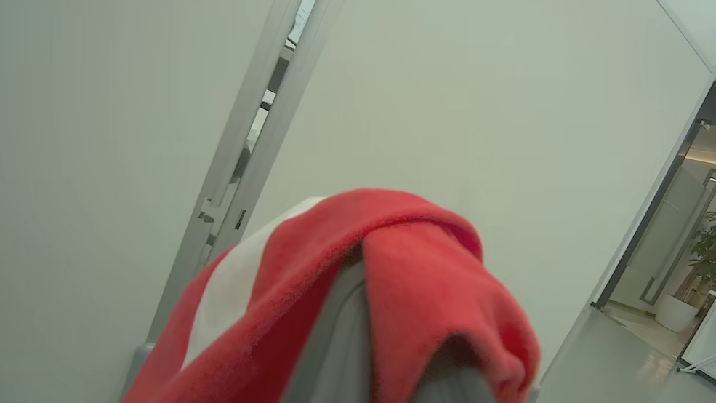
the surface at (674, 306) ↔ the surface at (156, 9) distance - 482.4 centimetres
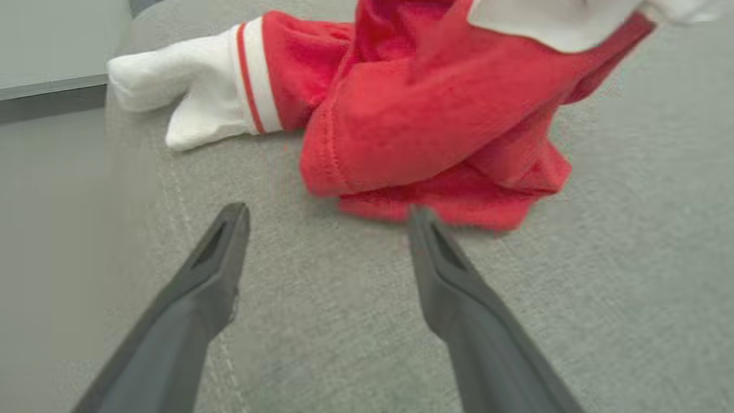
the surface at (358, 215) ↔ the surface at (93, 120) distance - 69.4 centimetres
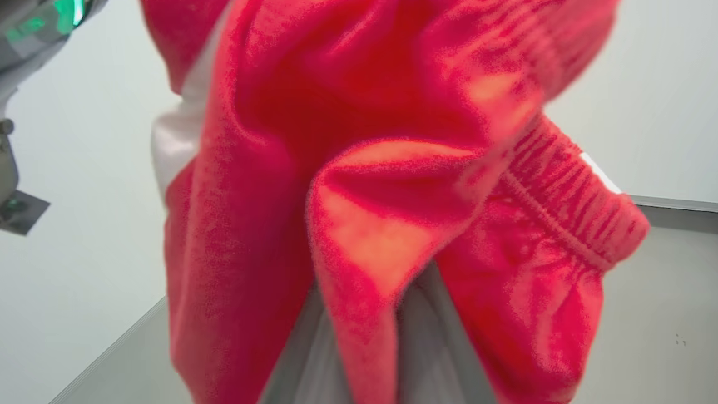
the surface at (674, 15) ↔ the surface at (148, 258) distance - 92.3 centimetres
